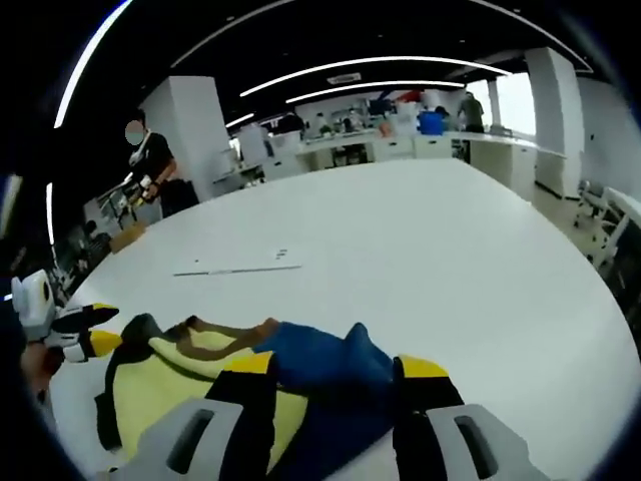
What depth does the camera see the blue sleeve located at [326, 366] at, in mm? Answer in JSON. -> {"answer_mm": 121}
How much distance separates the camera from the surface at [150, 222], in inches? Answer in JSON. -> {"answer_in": 41.3}
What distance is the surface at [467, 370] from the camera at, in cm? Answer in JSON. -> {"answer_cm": 12.2}
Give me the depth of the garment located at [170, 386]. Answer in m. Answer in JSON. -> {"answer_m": 0.144}
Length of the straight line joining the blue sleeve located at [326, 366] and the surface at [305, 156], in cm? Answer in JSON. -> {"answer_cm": 249.1}
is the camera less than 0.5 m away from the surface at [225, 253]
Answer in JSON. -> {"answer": true}
